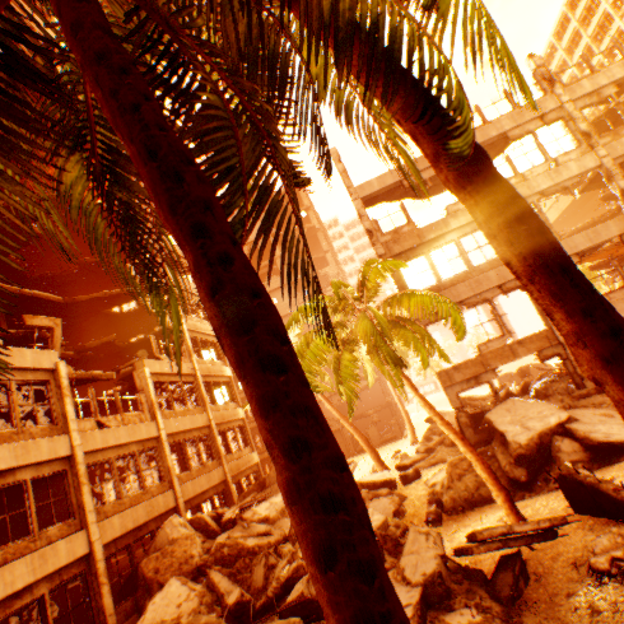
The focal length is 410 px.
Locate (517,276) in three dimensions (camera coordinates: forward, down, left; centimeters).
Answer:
(264, -23, -134)

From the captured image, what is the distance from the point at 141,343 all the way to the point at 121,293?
11.0ft

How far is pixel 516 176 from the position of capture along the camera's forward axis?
17574mm

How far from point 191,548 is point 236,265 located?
15.5m

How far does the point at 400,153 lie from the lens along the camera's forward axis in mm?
6144

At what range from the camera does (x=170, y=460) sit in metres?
18.5

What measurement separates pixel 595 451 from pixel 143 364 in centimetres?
1800

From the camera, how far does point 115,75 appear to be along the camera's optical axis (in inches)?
54.4

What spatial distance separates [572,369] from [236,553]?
13794 mm

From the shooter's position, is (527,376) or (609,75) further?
(527,376)

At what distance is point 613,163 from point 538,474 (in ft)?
42.8

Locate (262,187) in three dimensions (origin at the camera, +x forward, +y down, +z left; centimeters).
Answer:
(316, -98, 39)

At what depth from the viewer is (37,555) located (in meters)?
11.4

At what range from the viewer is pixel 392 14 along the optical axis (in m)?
2.46

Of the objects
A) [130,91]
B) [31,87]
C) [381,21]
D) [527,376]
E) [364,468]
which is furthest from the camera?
[527,376]

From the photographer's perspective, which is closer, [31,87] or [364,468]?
[31,87]

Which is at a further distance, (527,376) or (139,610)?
(527,376)

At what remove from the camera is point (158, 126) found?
4.35ft

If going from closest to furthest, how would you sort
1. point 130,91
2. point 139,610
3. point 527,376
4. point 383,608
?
point 383,608, point 130,91, point 139,610, point 527,376

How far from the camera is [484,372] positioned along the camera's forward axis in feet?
54.4

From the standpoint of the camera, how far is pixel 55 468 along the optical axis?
516 inches

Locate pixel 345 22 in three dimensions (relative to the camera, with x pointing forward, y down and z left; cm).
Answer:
(248, -183, -21)

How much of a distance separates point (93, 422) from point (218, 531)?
6441 millimetres
